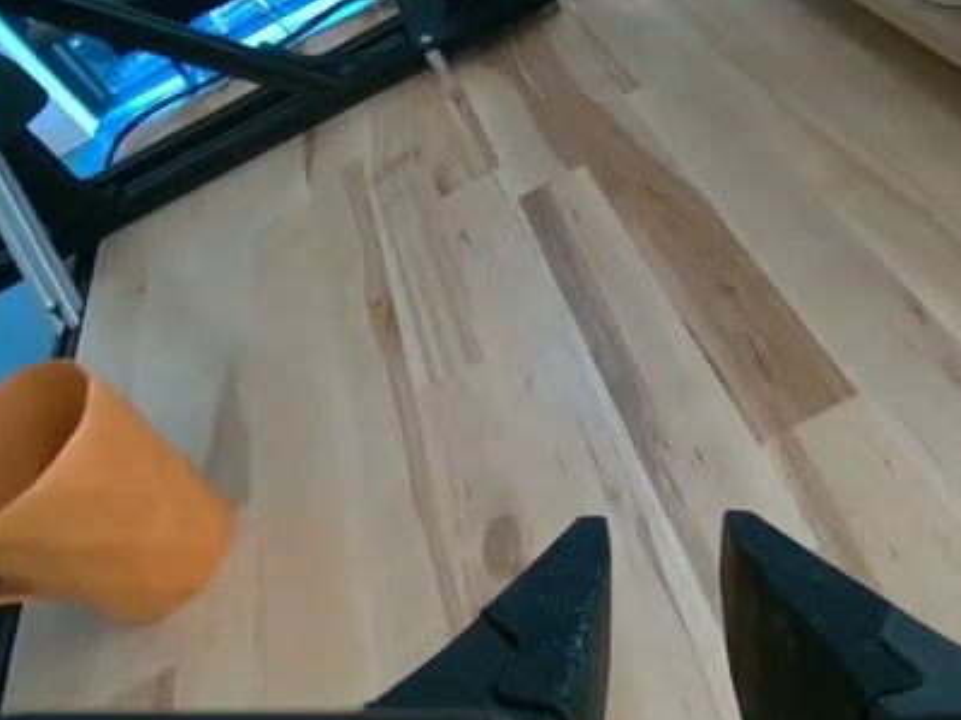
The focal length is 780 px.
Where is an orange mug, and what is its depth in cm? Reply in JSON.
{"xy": [46, 499], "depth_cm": 28.6}
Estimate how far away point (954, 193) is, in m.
0.35
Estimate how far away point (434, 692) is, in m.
0.06
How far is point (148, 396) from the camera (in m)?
0.47
